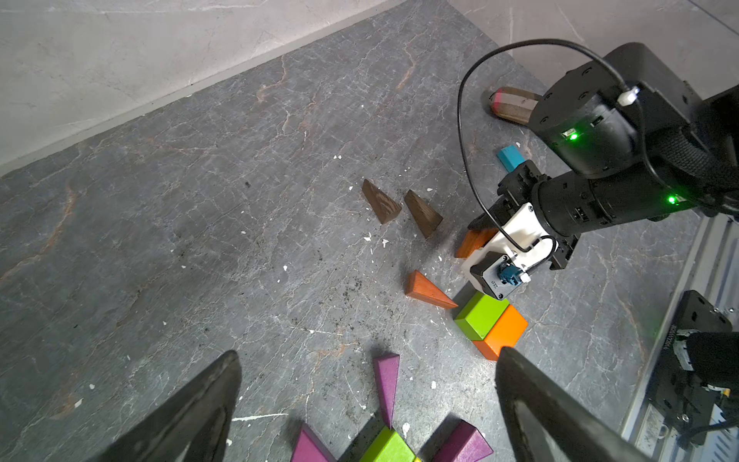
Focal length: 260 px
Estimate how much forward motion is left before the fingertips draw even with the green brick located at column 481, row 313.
16.6 cm.

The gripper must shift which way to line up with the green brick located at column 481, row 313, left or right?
Right.

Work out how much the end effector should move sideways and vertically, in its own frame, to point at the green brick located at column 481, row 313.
Right: 13.6 cm and down: 14.4 cm.

